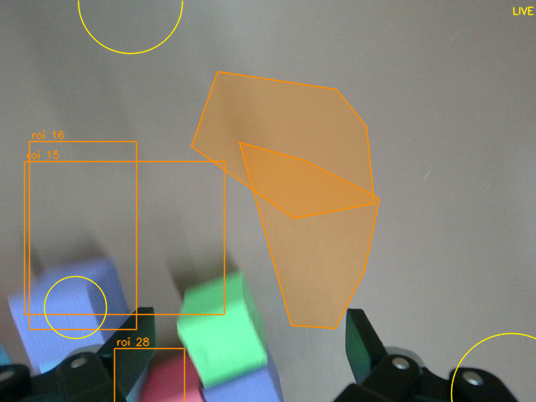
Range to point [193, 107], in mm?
287 mm
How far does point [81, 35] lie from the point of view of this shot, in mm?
266 mm
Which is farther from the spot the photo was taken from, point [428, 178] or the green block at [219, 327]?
point [428, 178]
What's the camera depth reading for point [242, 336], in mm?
261 mm
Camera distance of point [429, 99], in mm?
306 mm
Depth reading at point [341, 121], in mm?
302 mm
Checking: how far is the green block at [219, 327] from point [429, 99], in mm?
280 mm
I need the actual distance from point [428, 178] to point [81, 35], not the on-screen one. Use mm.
339 mm
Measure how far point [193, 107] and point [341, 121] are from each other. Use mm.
135 mm
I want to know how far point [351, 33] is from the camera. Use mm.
287 mm
